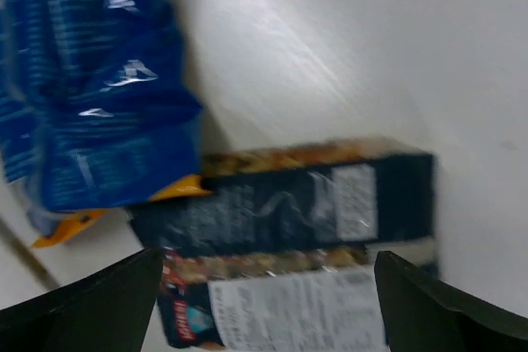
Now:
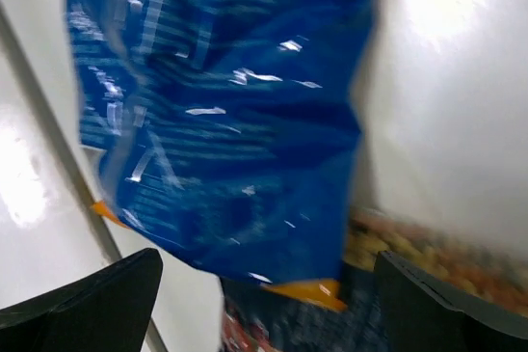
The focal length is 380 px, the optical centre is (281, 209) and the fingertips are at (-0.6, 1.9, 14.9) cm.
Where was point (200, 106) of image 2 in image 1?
[84, 110]
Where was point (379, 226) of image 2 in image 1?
[230, 156]
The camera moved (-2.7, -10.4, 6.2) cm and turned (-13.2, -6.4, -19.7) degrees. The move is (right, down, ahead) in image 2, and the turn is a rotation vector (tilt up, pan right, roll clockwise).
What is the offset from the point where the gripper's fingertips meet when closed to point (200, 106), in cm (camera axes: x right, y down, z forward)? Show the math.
Same point in image 1: (84, 110)
Lens distortion: small
With the camera's turn undone = (84, 110) rotated by (13.2, 6.4, 19.7) degrees = (178, -42)
Shift in y = -42 - 106 = -148 px
Pixels from centre = -42 - 209 = -251 px
Depth = (focal length * move down - pixels from centre * move ahead) / shift = (380 * (-10.4) - (-251) * 6.2) / (-148) = (-3952 - (-1556.2)) / (-148) = -2395.8 / (-148) = 16.2 cm
Right of the camera = (x - centre x) * depth / focal length = (200 - 281) * 16.2 / 380 = -3.5 cm
Down from the camera = (y - centre y) * depth / focal length = (106 - 209) * 16.2 / 380 = -4.4 cm
Offset = (right, down, depth) - fingertips = (-3.5, -4.4, 16.2) - (-0.6, 1.9, 14.9) = (-2.9, -6.3, 1.3) cm
Would the fingertips close on that exact spot? no
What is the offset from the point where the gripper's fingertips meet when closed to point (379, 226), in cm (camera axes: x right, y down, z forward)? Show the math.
Same point in image 1: (230, 156)
Lens distortion: small
With the camera's turn undone = (230, 156) rotated by (13.2, 6.4, 19.7) degrees = (308, 56)
Shift in y = 56 - 226 = -170 px
Pixels from centre = 56 - 209 = -153 px
Depth = (focal length * move down - pixels from centre * move ahead) / shift = (380 * (-10.4) - (-153) * 6.2) / (-170) = (-3952 - (-948.6)) / (-170) = -3003.4 / (-170) = 17.7 cm
Right of the camera = (x - centre x) * depth / focal length = (379 - 281) * 17.7 / 380 = 4.6 cm
Down from the camera = (y - centre y) * depth / focal length = (226 - 209) * 17.7 / 380 = 0.8 cm
Offset = (right, down, depth) - fingertips = (4.6, 0.8, 17.7) - (-0.6, 1.9, 14.9) = (5.2, -1.1, 2.8) cm
Would the fingertips close on that exact spot? no
